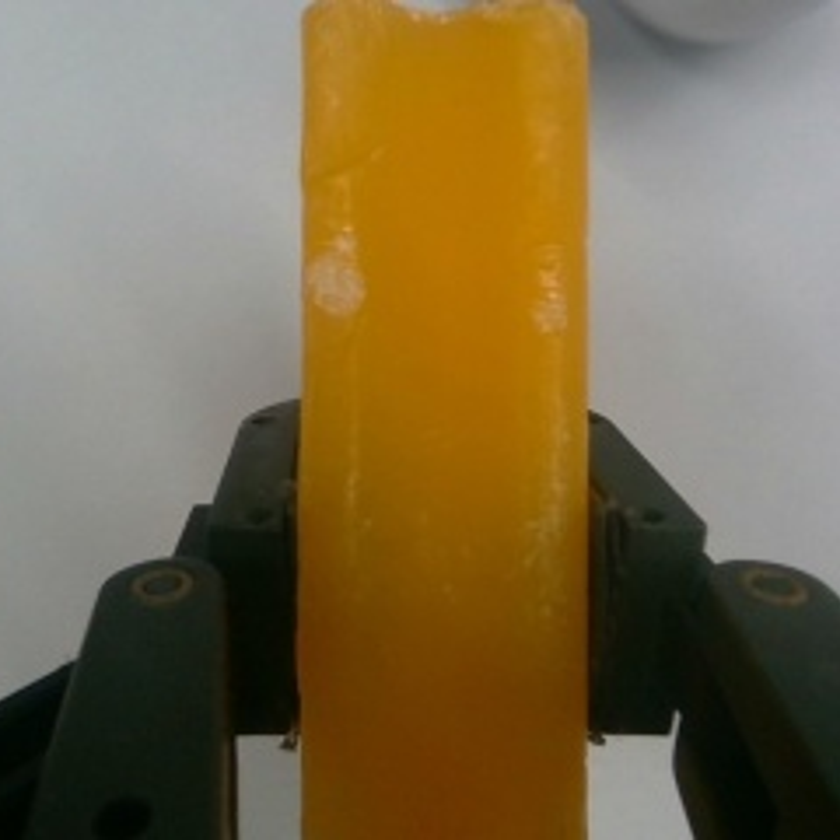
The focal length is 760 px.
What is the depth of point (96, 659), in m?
0.061
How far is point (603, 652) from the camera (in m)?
0.078
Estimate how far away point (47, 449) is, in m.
0.202
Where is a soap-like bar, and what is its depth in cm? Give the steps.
Pixel: (442, 519)
Edge pixels: (302, 420), (586, 420)
Span in pixels = 586 - 302 = 284 px
Real span ≈ 3.0 cm
Depth = focal length × real span / span in pixels = 760 × 3.0 / 284 = 8.0 cm
